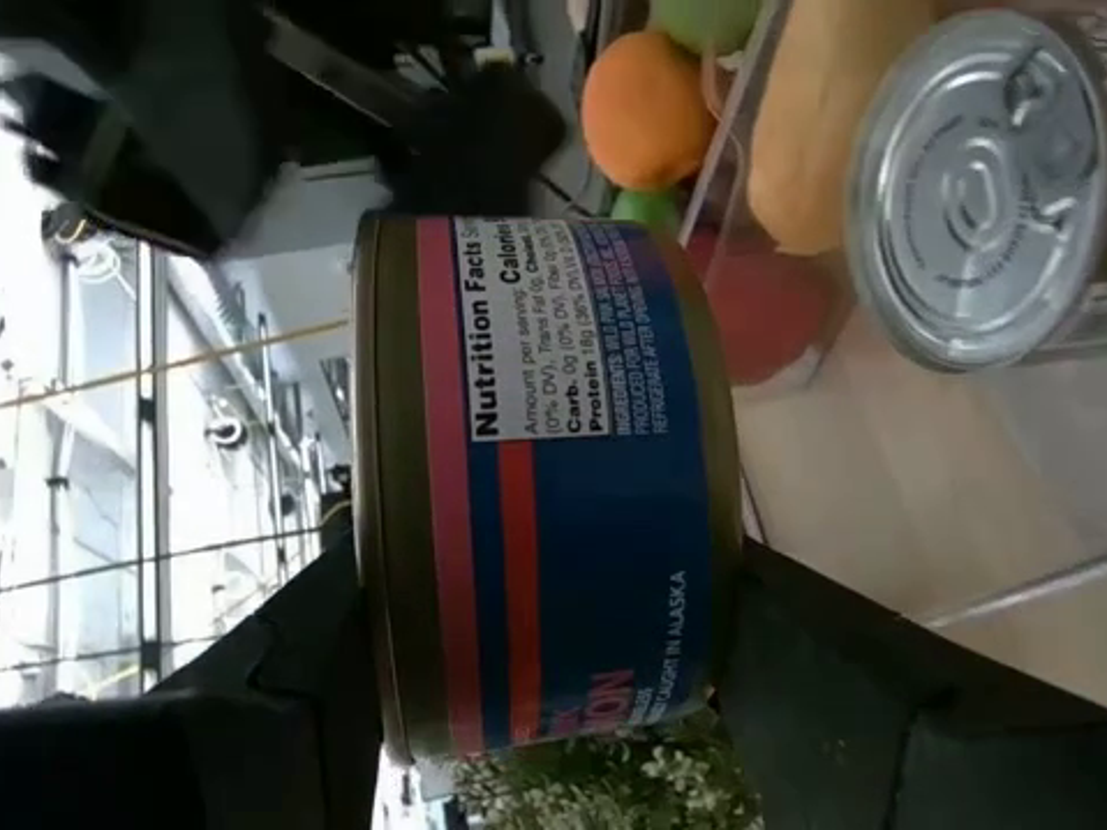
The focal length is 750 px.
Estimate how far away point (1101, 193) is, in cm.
15.3
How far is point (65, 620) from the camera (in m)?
3.120
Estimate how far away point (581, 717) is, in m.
0.092
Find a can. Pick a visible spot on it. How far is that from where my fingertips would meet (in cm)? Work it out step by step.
Where the fingertips would meet: at (561, 552), depth ≈ 11.0 cm
Can: at (544, 482), depth ≈ 8.0 cm
Forward = object depth - fingertip depth = 8.0 - 11.0 = -3.0 cm
Right of the fingertips ≈ -0.4 cm
Down from the fingertips ≈ -1.3 cm
Straight-line distance = √(forward² + right² + down²) = √((-3.0)² + (-0.4)² + (-1.3)²) = 3.3 cm
